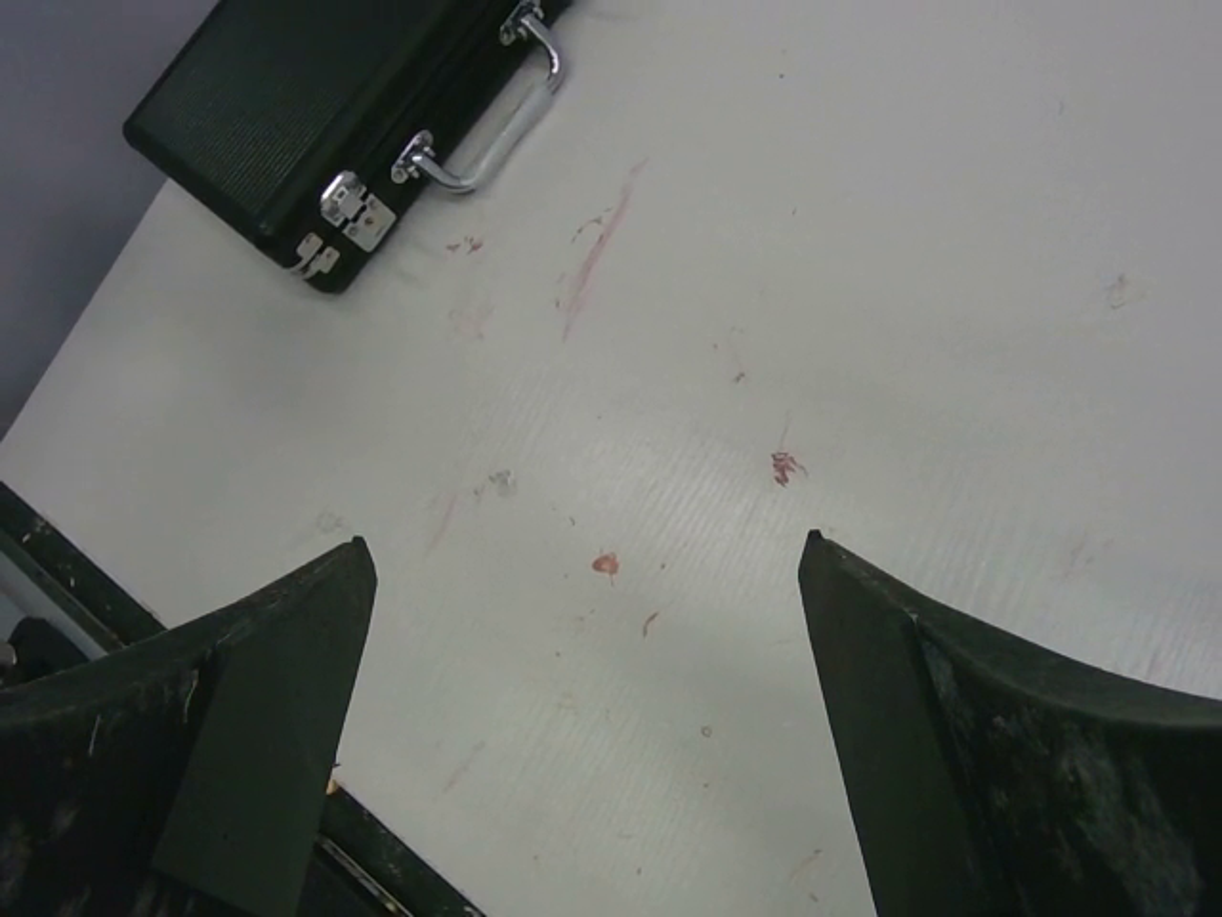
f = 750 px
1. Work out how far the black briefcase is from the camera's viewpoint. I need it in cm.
about 42.4 centimeters
